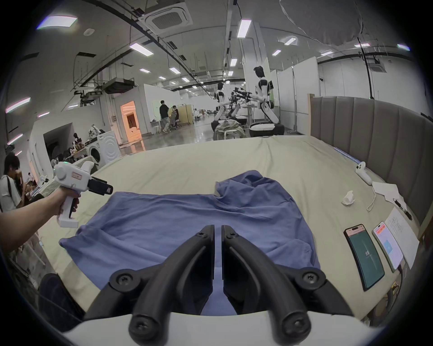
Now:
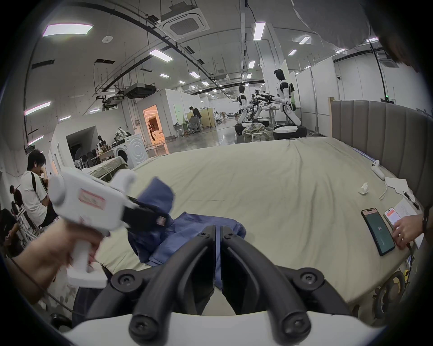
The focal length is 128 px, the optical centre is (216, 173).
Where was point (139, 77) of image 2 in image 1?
[118, 72]
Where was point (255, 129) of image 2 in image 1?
[228, 126]
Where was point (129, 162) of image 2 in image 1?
[101, 161]
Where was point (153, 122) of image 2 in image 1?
[131, 118]
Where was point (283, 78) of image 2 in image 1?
[262, 75]
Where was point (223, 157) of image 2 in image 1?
[185, 156]
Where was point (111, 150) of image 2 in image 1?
[84, 149]
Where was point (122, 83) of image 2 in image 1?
[101, 78]
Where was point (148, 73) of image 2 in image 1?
[129, 68]
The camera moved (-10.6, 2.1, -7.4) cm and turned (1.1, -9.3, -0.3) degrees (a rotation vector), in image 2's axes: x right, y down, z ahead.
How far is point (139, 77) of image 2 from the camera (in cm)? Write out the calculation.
Match in image 1: (118, 72)
Lens distortion: too large to triangulate
Estimated depth ≈ 425.0 cm
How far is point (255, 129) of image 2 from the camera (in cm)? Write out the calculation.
Match in image 1: (228, 126)
Lens distortion: small
Corrected for the turn = (228, 126) rotated by (-1.1, 9.3, 0.3) degrees = (250, 128)
Parallax in x = 250 - 255 = -5 px, too small to triangulate
Estimated depth ≈ 151.9 cm
